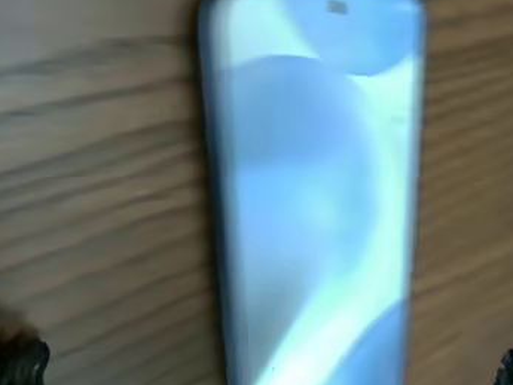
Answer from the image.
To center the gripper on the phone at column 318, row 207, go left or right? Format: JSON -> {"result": "right"}
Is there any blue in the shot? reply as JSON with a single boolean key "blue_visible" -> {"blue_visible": true}
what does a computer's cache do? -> It keeps frequently used data somewhere quick to reach so it doesn't have to be fetched from slower storage each time.
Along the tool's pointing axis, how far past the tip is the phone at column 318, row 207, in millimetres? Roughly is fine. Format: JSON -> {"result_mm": 46}
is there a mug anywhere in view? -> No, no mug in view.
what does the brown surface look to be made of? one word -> Wood
